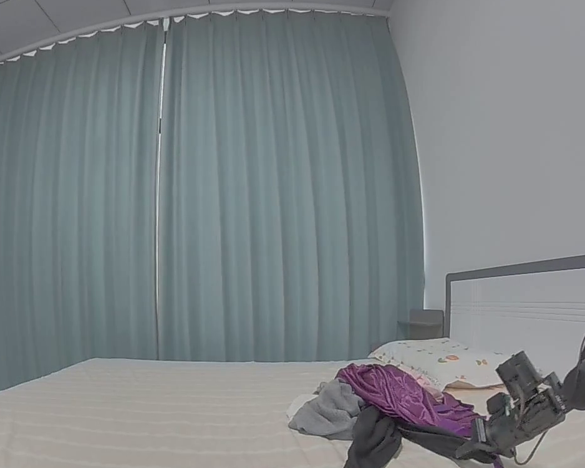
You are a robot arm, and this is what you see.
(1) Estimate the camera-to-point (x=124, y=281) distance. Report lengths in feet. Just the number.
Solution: 6.0
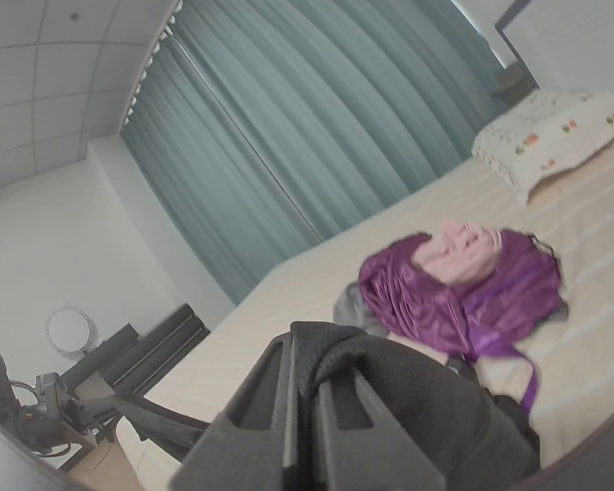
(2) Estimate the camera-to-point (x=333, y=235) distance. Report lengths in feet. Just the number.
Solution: 6.2
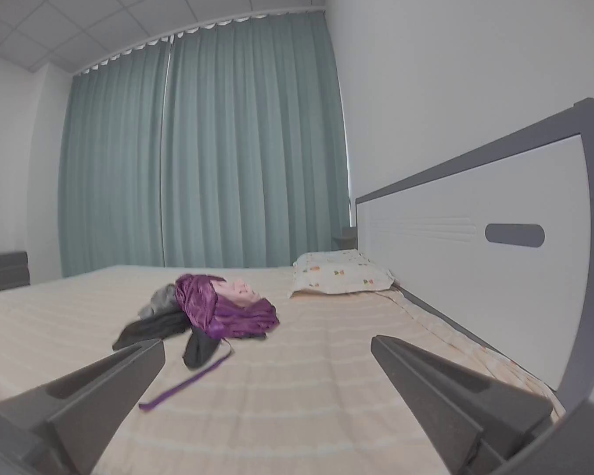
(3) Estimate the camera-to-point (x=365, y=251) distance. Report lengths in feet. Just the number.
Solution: 4.5
